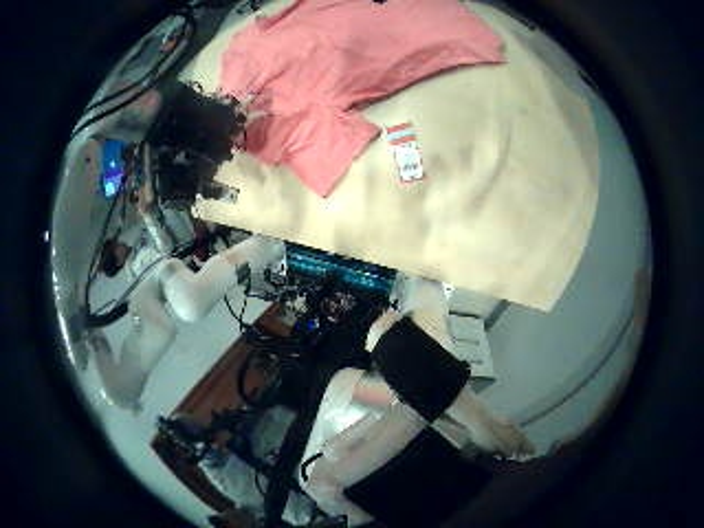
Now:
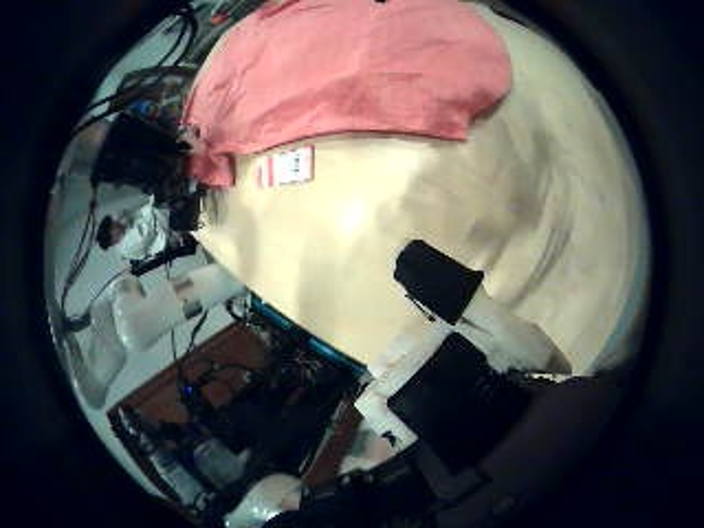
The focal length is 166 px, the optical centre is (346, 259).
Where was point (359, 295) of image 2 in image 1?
[377, 208]
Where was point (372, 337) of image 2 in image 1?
[392, 238]
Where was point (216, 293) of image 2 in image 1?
[261, 256]
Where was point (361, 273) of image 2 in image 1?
[376, 192]
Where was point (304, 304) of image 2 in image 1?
[340, 231]
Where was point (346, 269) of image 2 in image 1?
[365, 192]
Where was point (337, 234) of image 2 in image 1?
[355, 172]
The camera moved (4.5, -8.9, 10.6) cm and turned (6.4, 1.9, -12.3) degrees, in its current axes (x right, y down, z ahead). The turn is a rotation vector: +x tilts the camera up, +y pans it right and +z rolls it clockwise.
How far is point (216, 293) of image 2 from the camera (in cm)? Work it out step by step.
Same point in image 1: (261, 256)
Lens distortion: too large to triangulate
Estimated depth ~ 30.1 cm
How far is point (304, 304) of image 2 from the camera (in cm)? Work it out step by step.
Same point in image 1: (340, 231)
Lens distortion: small
Corrected for the turn = (340, 231) rotated by (-6.4, -1.9, 12.3) degrees = (339, 248)
Shift in y = 248 - 304 = -56 px
Pixels from centre = 248 - 259 = -11 px
Depth = (focal length * move down - pixels from centre * move ahead) / shift = (166 * (-8.9) - (-11) * 10.6) / (-56) = (-1477.4 - (-116.6)) / (-56) = -1360.8 / (-56) = 24.3 cm
